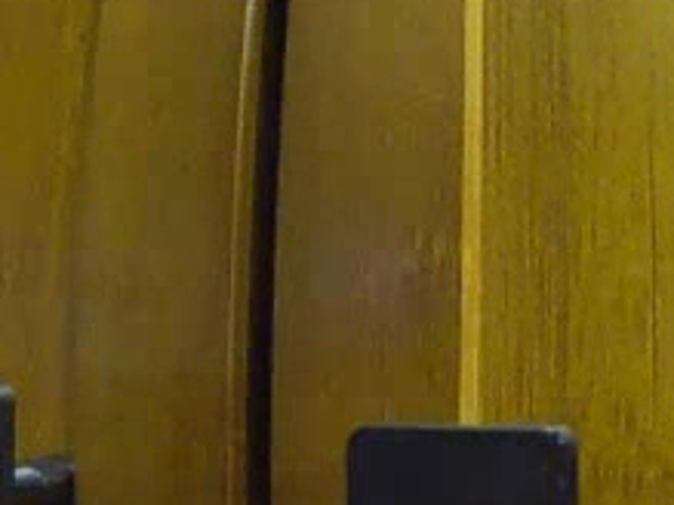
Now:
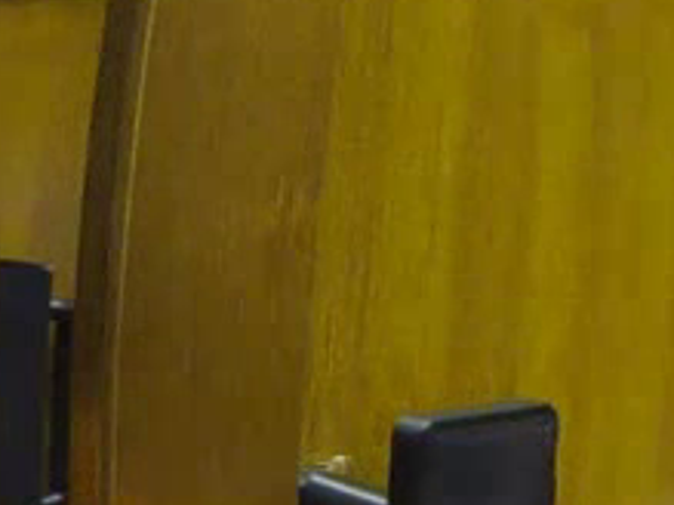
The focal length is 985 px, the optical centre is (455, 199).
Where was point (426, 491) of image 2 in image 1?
on the gripper
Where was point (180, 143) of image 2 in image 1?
moved
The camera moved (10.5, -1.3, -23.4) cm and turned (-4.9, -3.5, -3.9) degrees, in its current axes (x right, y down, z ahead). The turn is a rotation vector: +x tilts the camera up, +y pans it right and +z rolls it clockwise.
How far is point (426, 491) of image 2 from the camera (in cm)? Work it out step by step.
Same point in image 1: it moves with the camera, so can't triangulate
Depth by eye ≈ 10.6 cm
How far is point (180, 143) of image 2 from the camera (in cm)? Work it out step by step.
Same point in image 1: it moved, so can't triangulate
Depth by eye ≈ 12.4 cm
